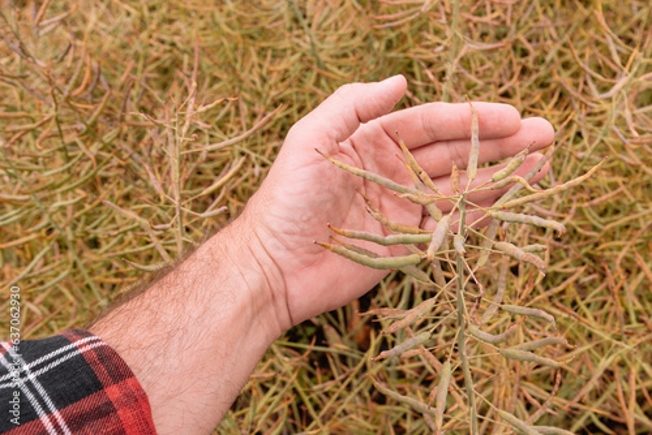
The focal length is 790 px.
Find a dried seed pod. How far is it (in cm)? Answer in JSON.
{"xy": [373, 261], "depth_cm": 41.7}
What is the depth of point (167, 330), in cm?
55.4
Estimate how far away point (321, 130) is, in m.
0.573
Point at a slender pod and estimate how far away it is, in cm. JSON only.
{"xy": [370, 176], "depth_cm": 44.3}
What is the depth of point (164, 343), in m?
0.547
